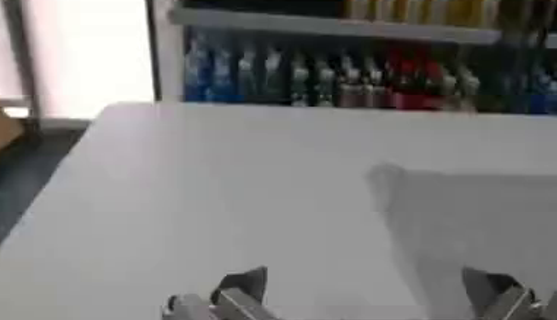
What distance separates the point at (554,228) from the camera? Use a full sentence.
Answer: Seen from the camera, the point at (554,228) lies at a depth of 38.4 cm.
Give the 3D distance separating the point at (481,205) and the point at (255,19). Use a full sentence.
Answer: In the real scene, the point at (481,205) and the point at (255,19) are separated by 97.0 cm, point to point.
Who is nearer to the camera, the point at (46,309) or the point at (481,205)? Use a full sentence.
Answer: In the depth comparison of the point at (46,309) and the point at (481,205), the closer one is the point at (46,309).
Assess if the point at (123,170) is at a larger distance from the camera than the point at (255,19). Answer yes or no.
Answer: no
Camera distance of the point at (48,231)? Use a full sentence.
Answer: In this image, the depth of the point at (48,231) is roughly 37.4 cm.
